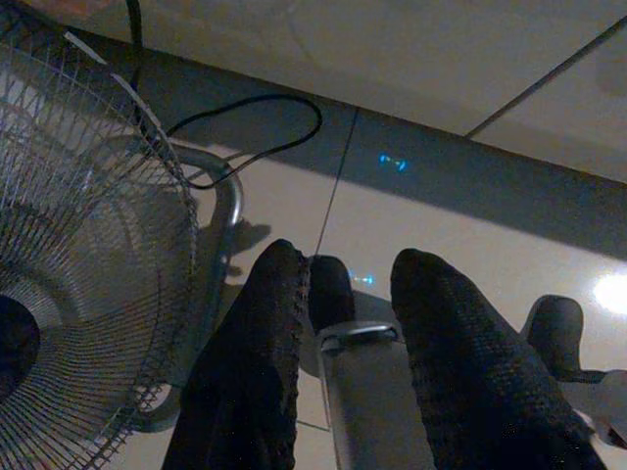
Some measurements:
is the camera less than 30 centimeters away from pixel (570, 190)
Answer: Nope
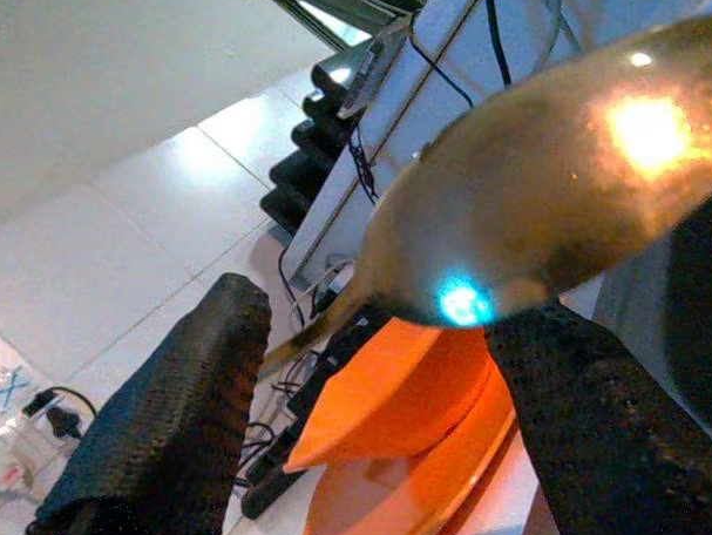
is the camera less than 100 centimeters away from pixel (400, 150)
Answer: Yep
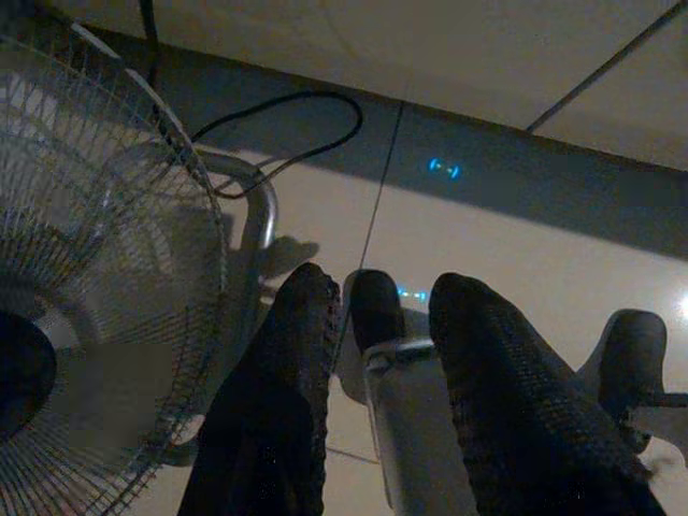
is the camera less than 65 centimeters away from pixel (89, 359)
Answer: Yep
